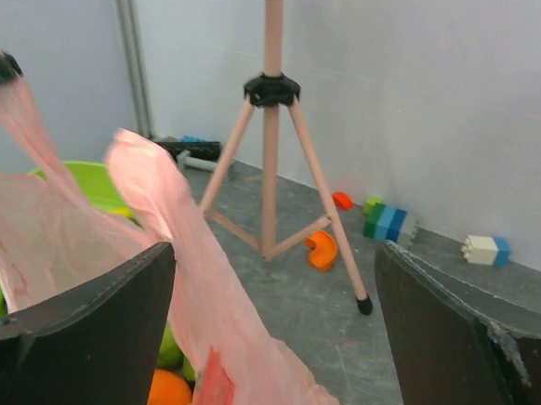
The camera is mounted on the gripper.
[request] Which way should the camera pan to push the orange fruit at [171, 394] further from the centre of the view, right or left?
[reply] Right.
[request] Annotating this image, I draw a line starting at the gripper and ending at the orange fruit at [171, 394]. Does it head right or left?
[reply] Left.
